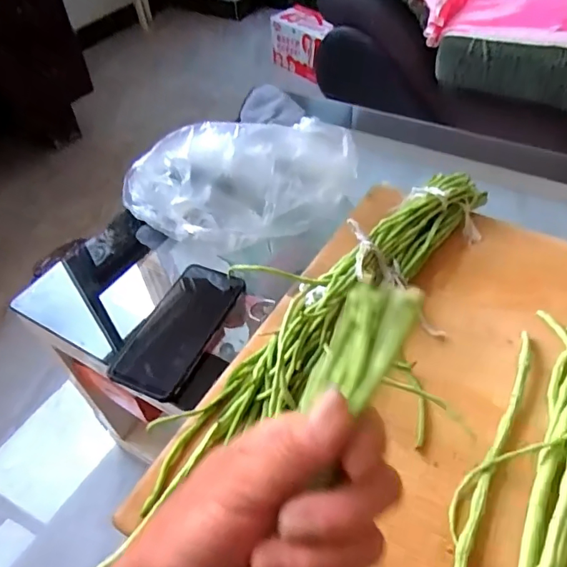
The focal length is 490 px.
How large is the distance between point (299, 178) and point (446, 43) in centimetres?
75.9

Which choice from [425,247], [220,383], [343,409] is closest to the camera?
[343,409]

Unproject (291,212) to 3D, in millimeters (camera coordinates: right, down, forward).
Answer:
(11, -91, 619)

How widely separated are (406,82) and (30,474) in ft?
4.137

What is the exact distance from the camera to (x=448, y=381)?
1.508ft

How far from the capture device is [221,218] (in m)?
0.622

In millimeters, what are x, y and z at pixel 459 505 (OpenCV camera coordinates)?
(138, 174, 382)

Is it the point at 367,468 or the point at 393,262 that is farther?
the point at 393,262

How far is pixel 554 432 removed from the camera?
1.308 feet

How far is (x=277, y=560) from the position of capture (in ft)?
0.683

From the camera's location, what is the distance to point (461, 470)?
1.321ft

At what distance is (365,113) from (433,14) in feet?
1.555

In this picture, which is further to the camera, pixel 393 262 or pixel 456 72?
pixel 456 72

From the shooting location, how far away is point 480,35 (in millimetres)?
1066

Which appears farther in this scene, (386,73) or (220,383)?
(386,73)

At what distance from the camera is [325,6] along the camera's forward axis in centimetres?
126.0

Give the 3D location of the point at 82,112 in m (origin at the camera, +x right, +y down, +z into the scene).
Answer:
(-0.700, -0.598, 1.696)

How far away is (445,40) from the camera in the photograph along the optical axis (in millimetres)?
1118

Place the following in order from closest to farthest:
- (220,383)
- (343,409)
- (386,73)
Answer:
(343,409), (220,383), (386,73)

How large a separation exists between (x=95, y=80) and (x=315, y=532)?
1.909 m

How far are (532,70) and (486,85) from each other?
94 mm

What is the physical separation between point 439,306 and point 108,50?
1987 millimetres

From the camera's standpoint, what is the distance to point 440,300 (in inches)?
20.78
